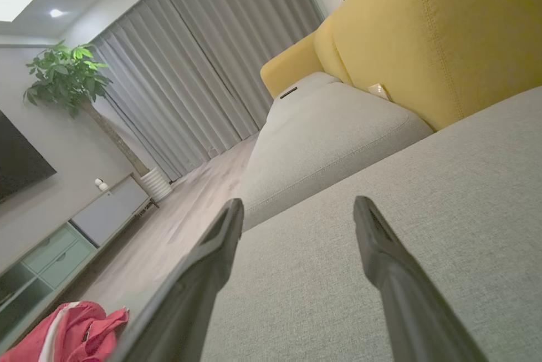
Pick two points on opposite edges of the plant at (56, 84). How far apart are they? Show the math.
Physical span: about 75.9 cm
Endpoints: (31, 103), (94, 59)
Apparent span = sqrt((94 - 31)^2 + (103 - 59)^2) = 77 px
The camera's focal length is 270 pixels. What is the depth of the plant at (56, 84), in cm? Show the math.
Distance = focal length * physical span / apparent span = 270 * 75.9 / 77 = 266.1 cm
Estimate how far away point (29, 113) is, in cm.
257.1
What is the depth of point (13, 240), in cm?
201.6
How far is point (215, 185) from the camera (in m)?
2.549
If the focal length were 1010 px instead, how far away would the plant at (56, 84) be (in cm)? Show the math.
Distance = focal length * physical span / apparent span = 1010 * 75.9 / 77 = 995.6 cm
